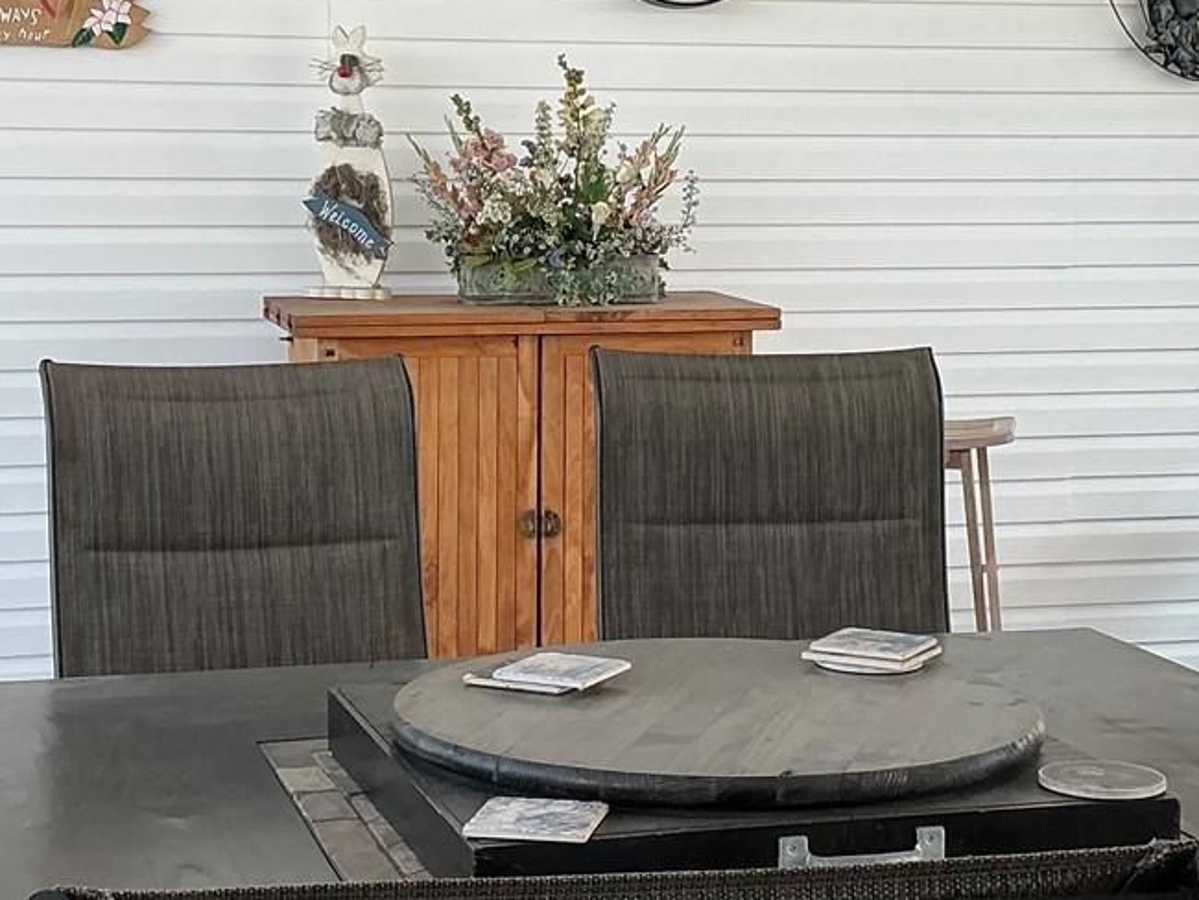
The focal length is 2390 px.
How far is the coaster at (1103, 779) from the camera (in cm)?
214.2
